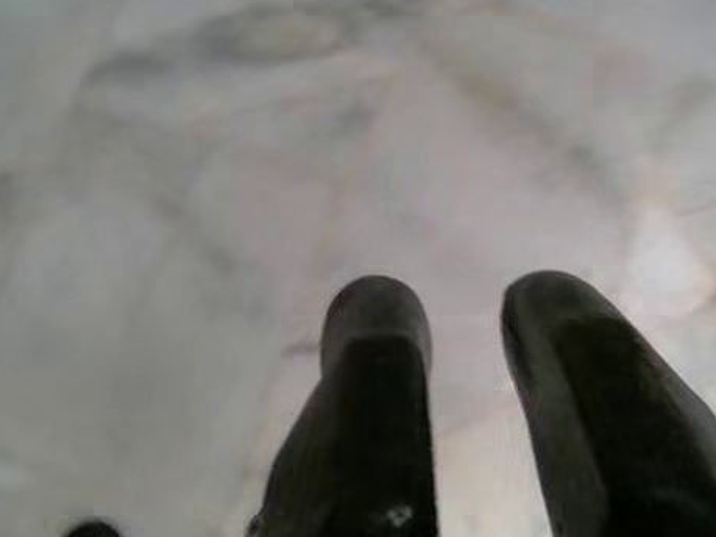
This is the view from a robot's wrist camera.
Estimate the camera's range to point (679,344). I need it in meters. 0.621
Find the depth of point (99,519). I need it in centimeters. 63.9
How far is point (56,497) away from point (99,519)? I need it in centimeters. 5.0
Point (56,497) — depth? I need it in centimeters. 64.6
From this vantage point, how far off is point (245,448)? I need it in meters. 0.638
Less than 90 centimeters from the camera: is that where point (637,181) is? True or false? True
